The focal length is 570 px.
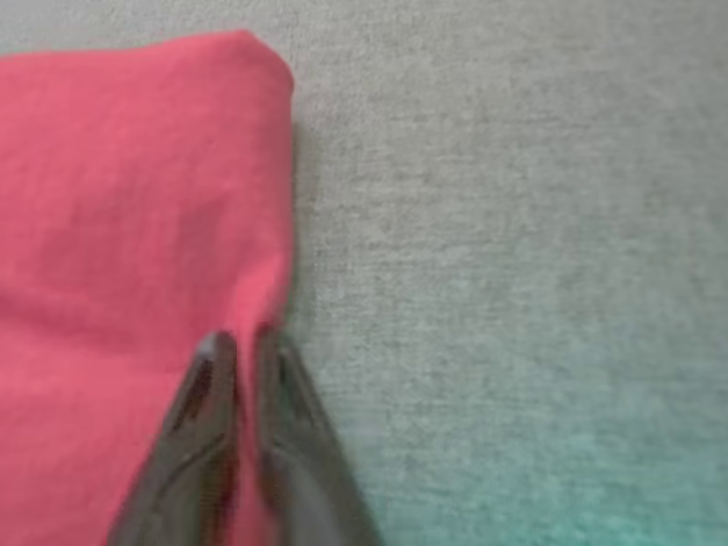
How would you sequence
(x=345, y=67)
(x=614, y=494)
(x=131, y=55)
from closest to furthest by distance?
(x=614, y=494) → (x=131, y=55) → (x=345, y=67)

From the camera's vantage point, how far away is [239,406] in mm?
83

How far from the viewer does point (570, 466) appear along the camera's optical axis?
8.6 cm

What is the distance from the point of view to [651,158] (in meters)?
0.12

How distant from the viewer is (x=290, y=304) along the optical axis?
104mm

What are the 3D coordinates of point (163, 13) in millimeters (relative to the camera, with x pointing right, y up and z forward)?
(-65, 86, 182)

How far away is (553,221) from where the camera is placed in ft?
0.36

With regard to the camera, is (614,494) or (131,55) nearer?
(614,494)

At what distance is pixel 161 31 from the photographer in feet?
0.56

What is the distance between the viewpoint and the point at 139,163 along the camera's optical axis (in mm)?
98

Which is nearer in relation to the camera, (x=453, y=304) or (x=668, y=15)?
(x=453, y=304)

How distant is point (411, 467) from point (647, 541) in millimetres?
30

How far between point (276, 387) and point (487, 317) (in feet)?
0.12

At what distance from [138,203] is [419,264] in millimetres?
51

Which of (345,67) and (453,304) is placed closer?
(453,304)

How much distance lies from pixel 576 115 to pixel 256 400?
3.47 inches

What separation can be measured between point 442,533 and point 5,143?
0.10m

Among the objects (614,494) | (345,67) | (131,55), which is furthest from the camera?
(345,67)

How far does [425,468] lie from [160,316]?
1.90 inches

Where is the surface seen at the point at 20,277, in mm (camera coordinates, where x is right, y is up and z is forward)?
(-58, 0, 88)

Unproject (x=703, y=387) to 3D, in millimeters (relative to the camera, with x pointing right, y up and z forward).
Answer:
(48, -17, 92)

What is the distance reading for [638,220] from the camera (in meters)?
0.11

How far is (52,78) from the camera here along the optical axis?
0.348ft
